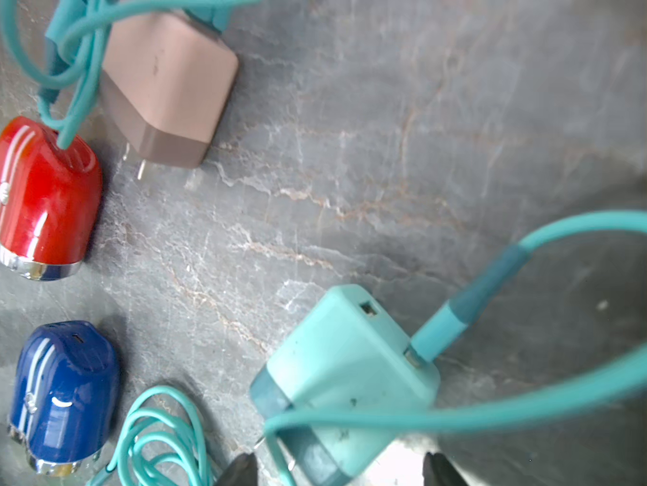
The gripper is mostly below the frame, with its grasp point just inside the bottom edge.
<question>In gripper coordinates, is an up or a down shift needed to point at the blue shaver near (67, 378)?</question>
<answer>down</answer>
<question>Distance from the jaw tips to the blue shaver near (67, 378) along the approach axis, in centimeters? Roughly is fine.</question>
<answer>6 cm</answer>
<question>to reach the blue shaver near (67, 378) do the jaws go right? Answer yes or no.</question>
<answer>no</answer>
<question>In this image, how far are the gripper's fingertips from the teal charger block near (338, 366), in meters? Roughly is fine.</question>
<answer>0.03 m</answer>
